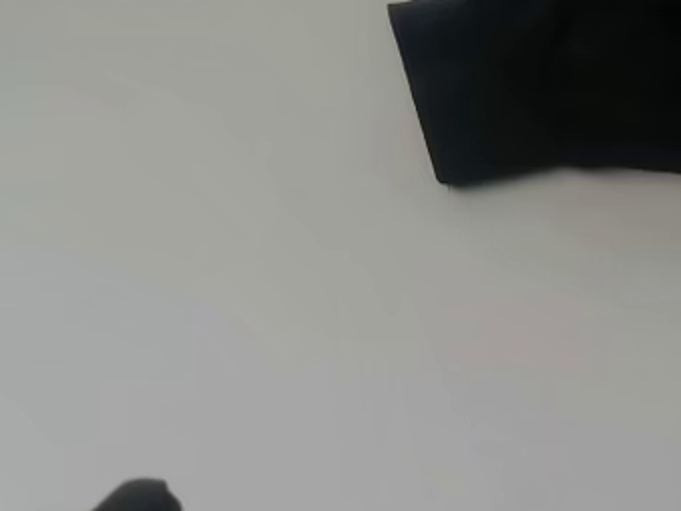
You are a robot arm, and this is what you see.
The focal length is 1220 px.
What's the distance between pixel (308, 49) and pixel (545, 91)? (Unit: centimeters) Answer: Looks like 11.2 centimeters.
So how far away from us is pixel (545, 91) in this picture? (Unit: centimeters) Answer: Approximately 48.1 centimeters.
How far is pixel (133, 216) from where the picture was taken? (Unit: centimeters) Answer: The camera is 49.0 centimeters from pixel (133, 216).
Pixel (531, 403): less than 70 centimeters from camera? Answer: yes
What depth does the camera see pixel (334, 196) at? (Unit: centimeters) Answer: About 48.4 centimeters.
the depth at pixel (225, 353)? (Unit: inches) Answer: Roughly 17.6 inches from the viewpoint.
